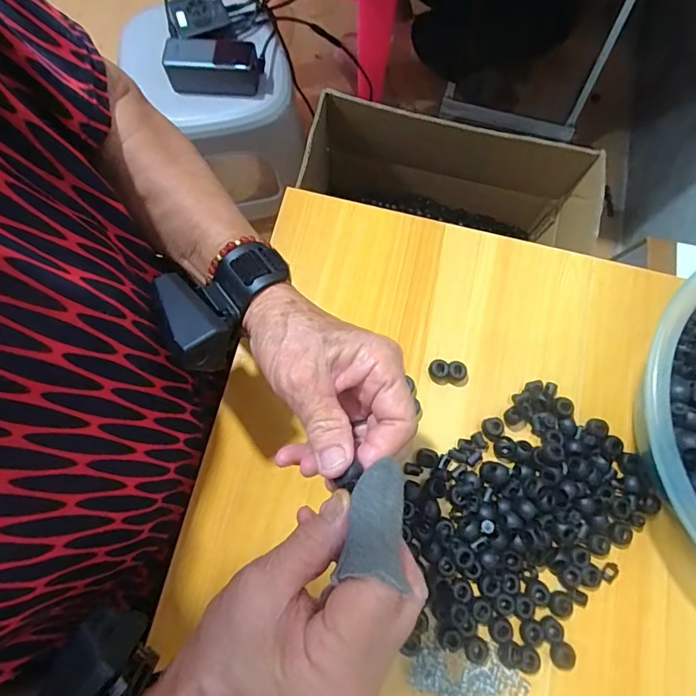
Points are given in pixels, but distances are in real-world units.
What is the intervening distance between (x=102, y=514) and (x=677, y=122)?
1185 millimetres

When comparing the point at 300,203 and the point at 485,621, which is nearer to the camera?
the point at 485,621

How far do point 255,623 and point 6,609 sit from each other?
14.2cm

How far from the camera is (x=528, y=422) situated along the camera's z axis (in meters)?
0.392

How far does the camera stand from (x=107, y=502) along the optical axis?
285 millimetres

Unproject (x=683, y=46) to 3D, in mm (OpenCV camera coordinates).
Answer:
(674, -606, 930)

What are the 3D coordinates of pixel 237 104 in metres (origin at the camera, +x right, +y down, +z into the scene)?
(-0.174, -0.383, 0.726)

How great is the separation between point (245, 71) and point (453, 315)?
0.535 metres

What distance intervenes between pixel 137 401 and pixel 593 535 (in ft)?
1.165

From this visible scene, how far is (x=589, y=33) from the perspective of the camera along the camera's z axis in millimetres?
1109

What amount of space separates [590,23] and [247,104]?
0.894 m

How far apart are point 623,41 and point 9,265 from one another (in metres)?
1.237

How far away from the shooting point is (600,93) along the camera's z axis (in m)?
1.107

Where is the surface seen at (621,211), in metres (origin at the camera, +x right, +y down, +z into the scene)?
(0.633, -0.315, 1.069)

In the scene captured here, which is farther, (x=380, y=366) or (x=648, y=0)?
(x=648, y=0)

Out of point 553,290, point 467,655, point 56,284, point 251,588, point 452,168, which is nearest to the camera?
point 251,588

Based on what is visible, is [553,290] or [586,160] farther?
[586,160]

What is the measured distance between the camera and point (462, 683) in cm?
33.8

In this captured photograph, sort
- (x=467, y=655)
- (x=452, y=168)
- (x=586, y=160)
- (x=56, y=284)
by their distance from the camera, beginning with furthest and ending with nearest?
(x=452, y=168) → (x=586, y=160) → (x=467, y=655) → (x=56, y=284)

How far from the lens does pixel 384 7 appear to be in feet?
2.608

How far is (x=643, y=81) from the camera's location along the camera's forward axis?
1035mm

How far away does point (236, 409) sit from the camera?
391mm

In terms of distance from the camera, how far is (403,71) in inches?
36.87
